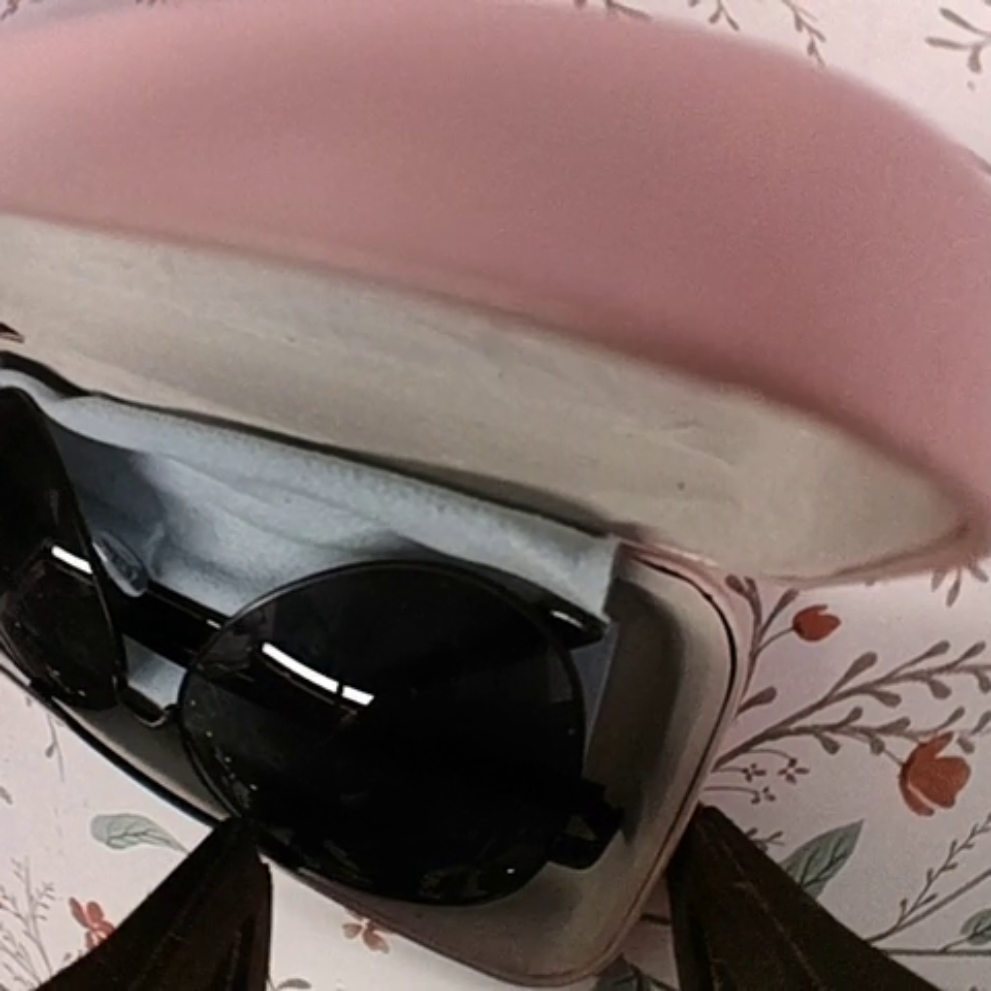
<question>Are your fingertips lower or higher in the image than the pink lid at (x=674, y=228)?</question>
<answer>lower</answer>
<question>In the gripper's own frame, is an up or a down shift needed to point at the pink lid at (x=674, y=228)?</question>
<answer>up</answer>
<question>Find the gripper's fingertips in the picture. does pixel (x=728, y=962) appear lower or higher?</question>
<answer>lower</answer>
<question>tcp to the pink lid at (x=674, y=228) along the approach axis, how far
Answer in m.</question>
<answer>0.04m</answer>
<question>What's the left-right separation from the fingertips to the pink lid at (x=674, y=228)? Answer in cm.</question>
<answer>3cm to the right</answer>
